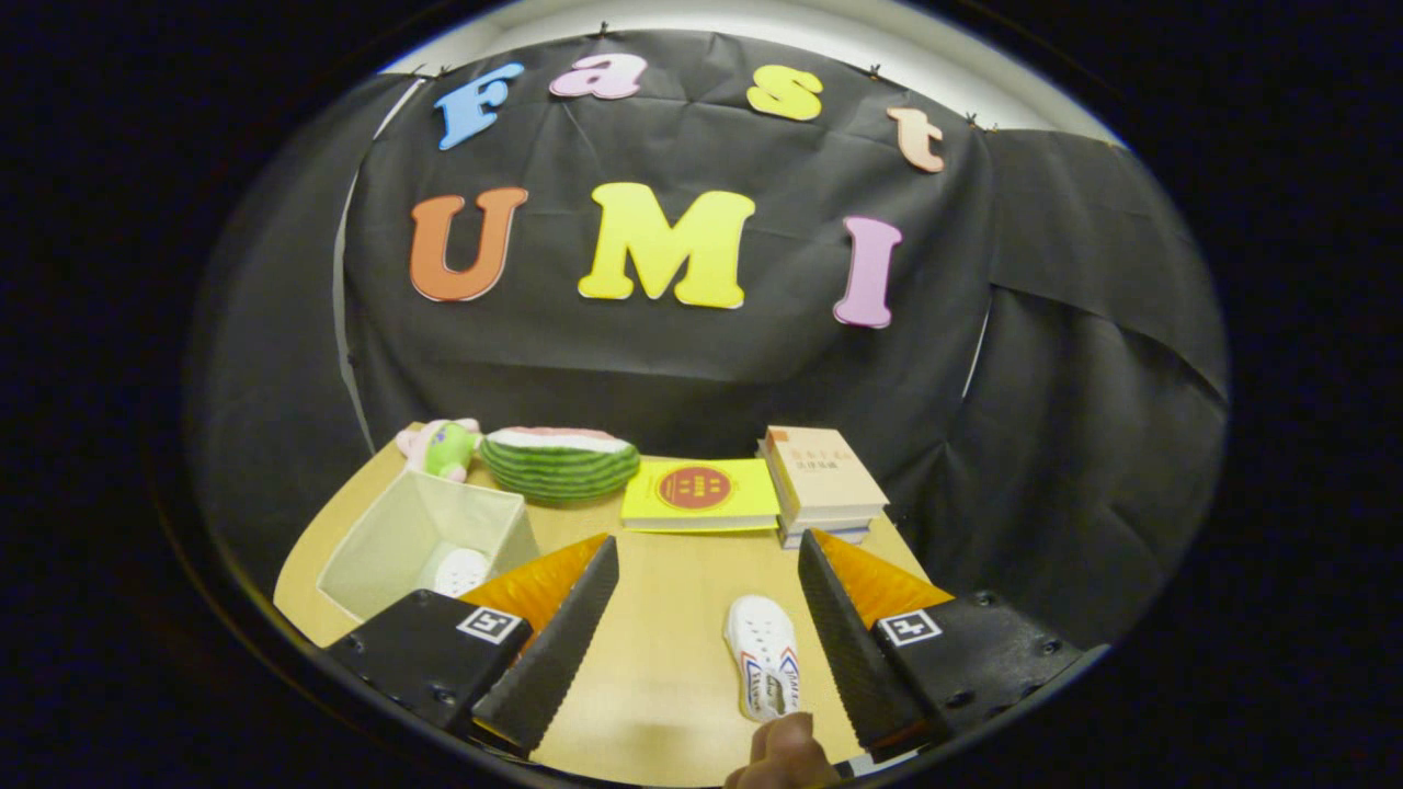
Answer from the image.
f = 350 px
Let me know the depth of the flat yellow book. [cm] 60.0
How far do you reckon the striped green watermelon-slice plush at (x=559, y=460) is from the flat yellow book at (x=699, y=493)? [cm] 24.9
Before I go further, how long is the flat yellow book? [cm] 26.7
